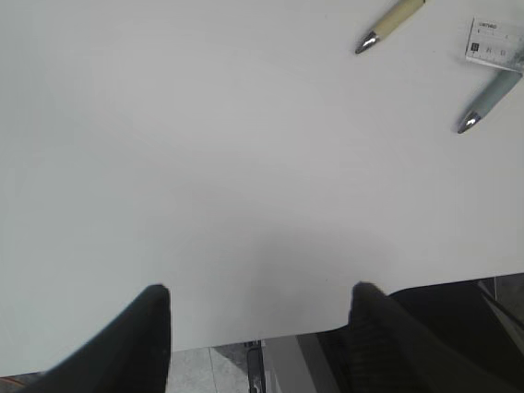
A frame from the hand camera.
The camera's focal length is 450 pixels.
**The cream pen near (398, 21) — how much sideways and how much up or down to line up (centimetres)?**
9.5 to the right, 7.3 up

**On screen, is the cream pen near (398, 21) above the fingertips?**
yes

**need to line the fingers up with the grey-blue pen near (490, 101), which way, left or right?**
right

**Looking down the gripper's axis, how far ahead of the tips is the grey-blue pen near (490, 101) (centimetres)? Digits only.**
22.0

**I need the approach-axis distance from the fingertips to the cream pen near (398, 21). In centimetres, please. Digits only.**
22.8

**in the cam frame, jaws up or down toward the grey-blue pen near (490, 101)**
up

